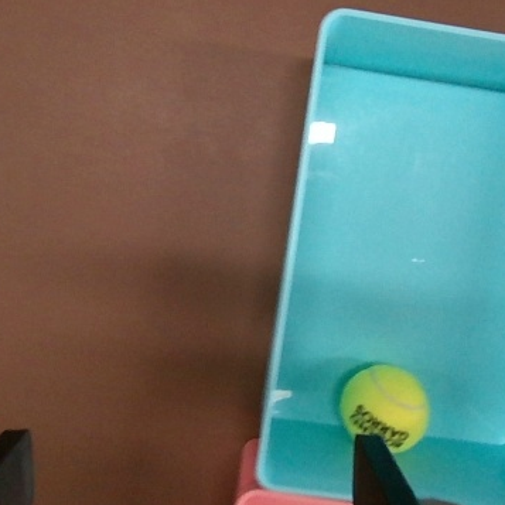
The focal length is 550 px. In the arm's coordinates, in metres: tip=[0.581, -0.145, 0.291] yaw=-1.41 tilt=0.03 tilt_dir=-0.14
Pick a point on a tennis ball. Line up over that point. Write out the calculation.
Tennis ball: pixel (382, 401)
Spot straight below the gripper: (214, 290)
Gap right in the image ~ 0.129 m
Gap up in the image ~ -0.083 m
Image right, in the arm's axes = (cos(yaw), sin(yaw)) = (cos(-1.41), sin(-1.41)) = (0.160, -0.987)
Image up, in the arm's axes = (-sin(yaw), cos(yaw)) = (0.987, 0.160)
Move = gap right * image right + gap up * image up = 0.129 * (0.160, -0.987) + (-0.083) * (0.987, 0.160) = (-0.061, -0.141) m
New position = tip + move = (0.581, -0.145) + (-0.061, -0.141) = (0.520, -0.286) m
Length of the move = sqrt((-0.061)**2 + (-0.141)**2) = 0.154 m
Lined up before the move (within 0.02 m)? 0.154 >= 0.02, so no
